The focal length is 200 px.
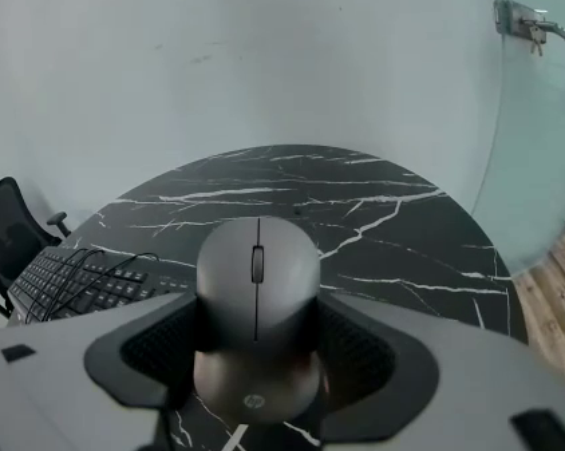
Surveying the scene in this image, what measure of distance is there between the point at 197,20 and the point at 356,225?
580 mm

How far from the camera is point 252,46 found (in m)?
0.366

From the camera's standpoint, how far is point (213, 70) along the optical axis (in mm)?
404

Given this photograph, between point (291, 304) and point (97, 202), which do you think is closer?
point (291, 304)

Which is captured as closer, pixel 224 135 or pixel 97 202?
pixel 224 135

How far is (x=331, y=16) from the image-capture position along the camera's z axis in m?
0.313

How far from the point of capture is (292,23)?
32.9cm

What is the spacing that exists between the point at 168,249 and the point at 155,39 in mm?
561

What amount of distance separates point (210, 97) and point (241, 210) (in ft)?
1.211

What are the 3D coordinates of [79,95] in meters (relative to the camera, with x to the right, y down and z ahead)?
(-0.728, -0.451, 0.418)

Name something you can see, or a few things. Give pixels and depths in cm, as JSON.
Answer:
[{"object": "mouse", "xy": [257, 284], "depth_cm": 9.7}]

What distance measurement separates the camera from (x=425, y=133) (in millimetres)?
465

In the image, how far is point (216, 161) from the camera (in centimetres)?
51.1

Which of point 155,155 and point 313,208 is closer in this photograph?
point 313,208

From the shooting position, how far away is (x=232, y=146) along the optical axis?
0.536 m

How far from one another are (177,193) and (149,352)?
0.402m

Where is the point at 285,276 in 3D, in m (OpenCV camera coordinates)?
(0.002, 0.025, 0.100)

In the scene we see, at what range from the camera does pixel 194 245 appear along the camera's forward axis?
0.864ft
